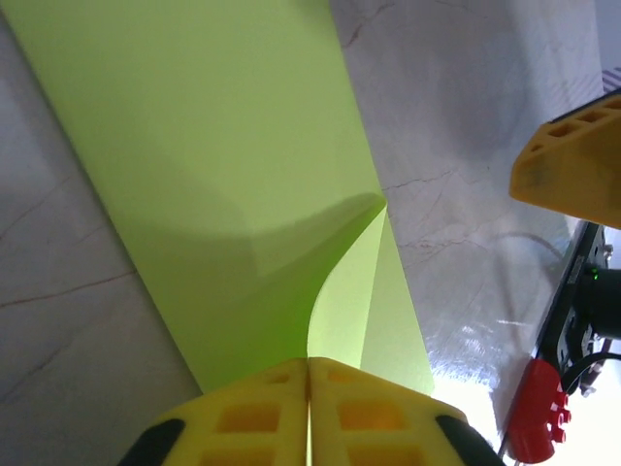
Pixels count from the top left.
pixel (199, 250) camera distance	0.097 meters
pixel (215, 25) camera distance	0.100 meters
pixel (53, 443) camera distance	0.075 meters
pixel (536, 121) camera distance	0.279 meters
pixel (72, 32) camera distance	0.077 meters
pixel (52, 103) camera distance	0.075 meters
